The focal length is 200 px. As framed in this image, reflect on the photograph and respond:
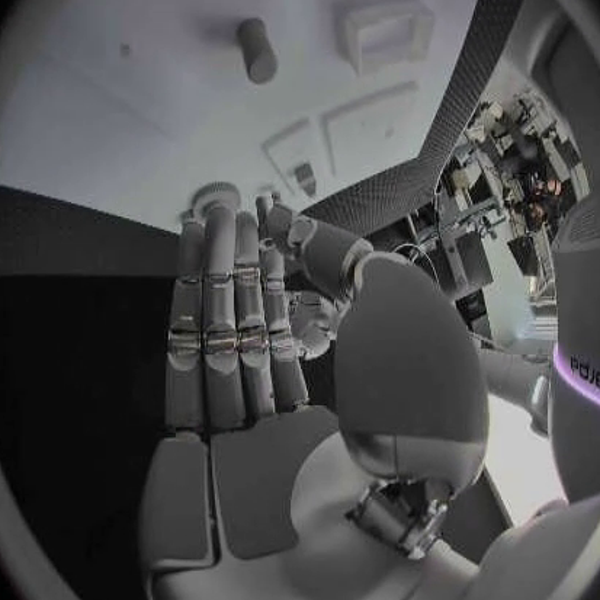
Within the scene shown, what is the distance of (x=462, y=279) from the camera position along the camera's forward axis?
92.9 centimetres

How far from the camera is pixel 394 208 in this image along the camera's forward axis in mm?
508

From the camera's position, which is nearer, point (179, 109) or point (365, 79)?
point (179, 109)

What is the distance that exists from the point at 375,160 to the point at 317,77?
17.5 centimetres

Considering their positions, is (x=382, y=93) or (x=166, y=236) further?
(x=166, y=236)

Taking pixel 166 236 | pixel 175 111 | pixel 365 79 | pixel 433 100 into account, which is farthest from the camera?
pixel 166 236

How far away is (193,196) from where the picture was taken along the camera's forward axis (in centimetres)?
19.6

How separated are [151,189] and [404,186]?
1.565ft

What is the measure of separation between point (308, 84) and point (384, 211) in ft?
1.484

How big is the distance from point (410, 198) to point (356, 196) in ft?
0.756

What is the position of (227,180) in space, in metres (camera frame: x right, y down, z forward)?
(-0.084, -0.108, 0.200)

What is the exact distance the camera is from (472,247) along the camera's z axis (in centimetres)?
95.4

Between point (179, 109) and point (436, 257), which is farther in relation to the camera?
point (436, 257)

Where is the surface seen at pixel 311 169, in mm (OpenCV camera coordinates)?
(13, -124, 212)

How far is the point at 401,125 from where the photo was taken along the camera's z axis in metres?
0.195

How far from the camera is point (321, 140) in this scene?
7.58 inches

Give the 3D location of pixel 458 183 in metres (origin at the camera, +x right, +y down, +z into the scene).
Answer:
(1.037, -0.615, 0.936)

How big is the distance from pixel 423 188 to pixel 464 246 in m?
0.926

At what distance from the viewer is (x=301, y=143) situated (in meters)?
0.189

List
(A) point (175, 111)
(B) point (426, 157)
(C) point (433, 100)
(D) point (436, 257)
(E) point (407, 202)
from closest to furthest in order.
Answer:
1. (A) point (175, 111)
2. (C) point (433, 100)
3. (B) point (426, 157)
4. (E) point (407, 202)
5. (D) point (436, 257)

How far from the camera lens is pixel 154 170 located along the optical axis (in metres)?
0.137

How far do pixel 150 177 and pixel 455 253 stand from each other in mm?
1352

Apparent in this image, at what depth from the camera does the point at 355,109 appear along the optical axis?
0.525 ft
